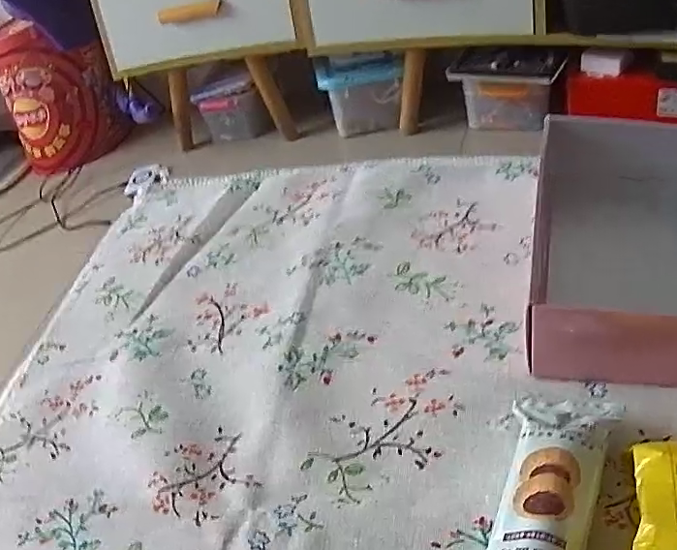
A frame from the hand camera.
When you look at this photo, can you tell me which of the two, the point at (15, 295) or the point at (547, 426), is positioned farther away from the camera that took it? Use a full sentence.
Depth comparison of the point at (15, 295) and the point at (547, 426): the farther is the point at (15, 295).
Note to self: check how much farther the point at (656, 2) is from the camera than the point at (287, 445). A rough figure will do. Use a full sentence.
The range offset of the point at (656, 2) beyond the point at (287, 445) is 25 in.
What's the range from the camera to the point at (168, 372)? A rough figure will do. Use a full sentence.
The camera sees the point at (168, 372) at a depth of 15 in.
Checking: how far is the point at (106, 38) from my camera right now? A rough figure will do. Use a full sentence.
From the viewpoint of this photo, the point at (106, 38) is 48 in away.
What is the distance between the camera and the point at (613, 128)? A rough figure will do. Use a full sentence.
In camera coordinates, the point at (613, 128) has a depth of 17 in.
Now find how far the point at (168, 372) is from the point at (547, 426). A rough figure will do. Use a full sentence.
distance from the point at (547, 426) to the point at (168, 372) is roughly 8 in
